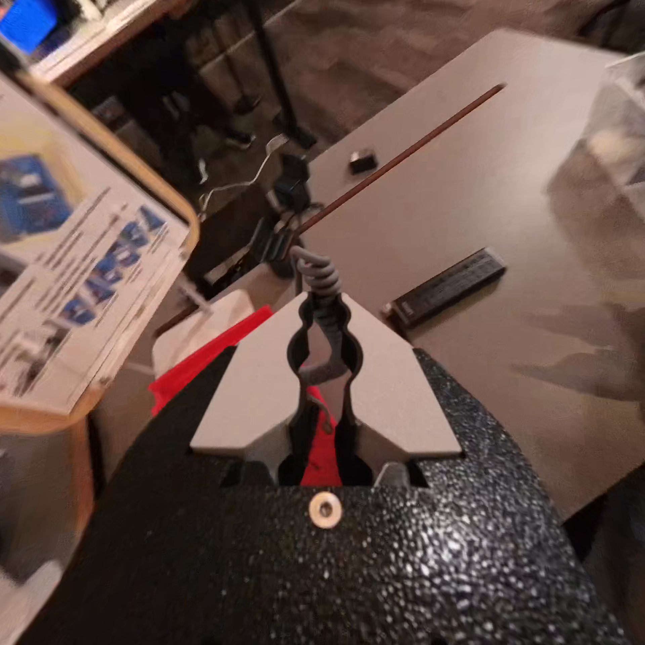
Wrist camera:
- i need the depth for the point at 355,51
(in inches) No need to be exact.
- Roughly 85 inches.
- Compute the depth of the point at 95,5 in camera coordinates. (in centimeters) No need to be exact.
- Maybe 121 centimeters.
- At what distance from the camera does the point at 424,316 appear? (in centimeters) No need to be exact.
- That's 41 centimeters.
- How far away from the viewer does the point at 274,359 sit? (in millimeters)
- Roughly 90 millimeters.
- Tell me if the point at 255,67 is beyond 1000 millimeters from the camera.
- yes
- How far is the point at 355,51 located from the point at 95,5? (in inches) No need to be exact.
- About 69 inches, straight-line.
